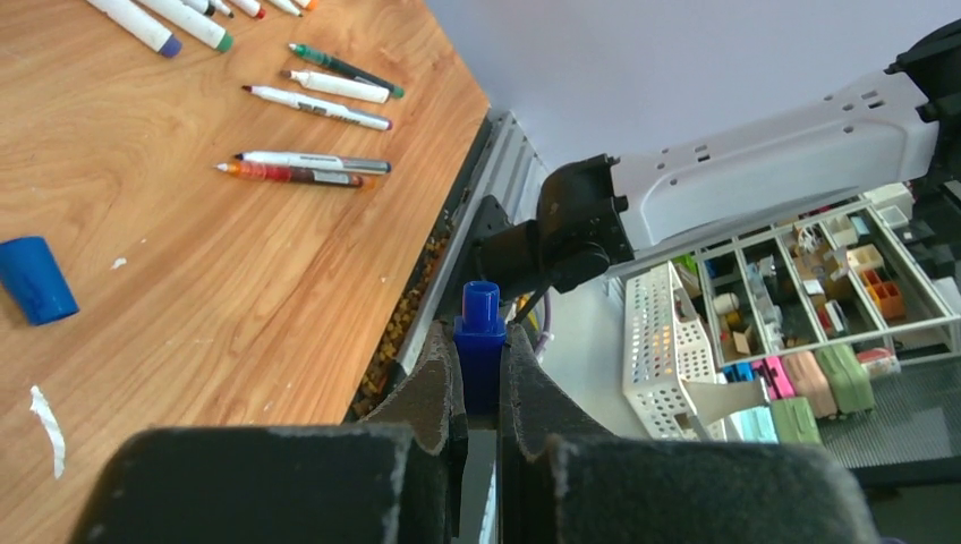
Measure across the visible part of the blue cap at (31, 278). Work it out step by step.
Actual size: about 3.2 cm
Opposite edges: (12, 240), (53, 321)
Size in pixels = sqrt((53 - 12)^2 + (321 - 240)^2) = 91 px
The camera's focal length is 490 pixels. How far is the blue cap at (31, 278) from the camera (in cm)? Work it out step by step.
Depth = focal length * actual size / size in pixels = 490 * 3.2 / 91 = 17.2 cm
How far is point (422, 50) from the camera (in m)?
0.517
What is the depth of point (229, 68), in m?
0.296
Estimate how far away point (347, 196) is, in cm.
34.8
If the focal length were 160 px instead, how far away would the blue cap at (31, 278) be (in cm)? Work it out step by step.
Depth = focal length * actual size / size in pixels = 160 * 3.2 / 91 = 5.6 cm
